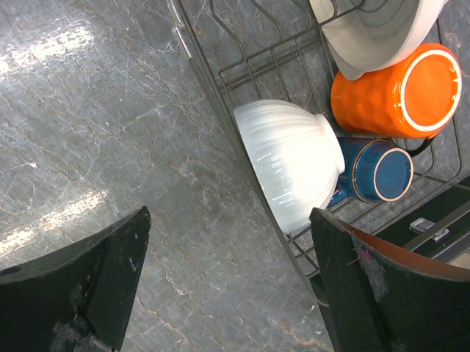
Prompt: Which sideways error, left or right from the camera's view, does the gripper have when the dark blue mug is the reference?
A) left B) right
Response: A)

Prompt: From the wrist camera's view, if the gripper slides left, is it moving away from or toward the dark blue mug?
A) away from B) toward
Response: A)

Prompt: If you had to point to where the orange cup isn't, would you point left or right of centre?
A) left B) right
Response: A)

